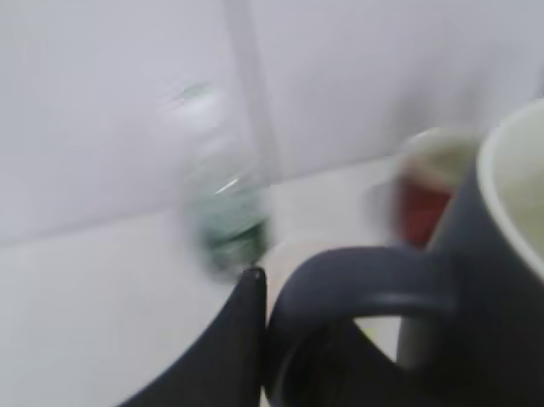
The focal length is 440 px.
### Estimate the distance that separates the spot at (x=141, y=324) and the spot at (x=55, y=140). Answer in millimeters.
167 millimetres

### how far away is the spot at (x=17, y=313) from the spot at (x=25, y=122)
Answer in millimeters.
158 millimetres

### distance from the spot at (x=358, y=101) to the spot at (x=43, y=125) (millimeters)?
281 millimetres

### what is distance of the spot at (x=358, y=101) to the camera
Answer in millimeters.
429 millimetres

### How far into the scene is the spot at (x=329, y=55), counting from the camera (millimeters)?
390 millimetres

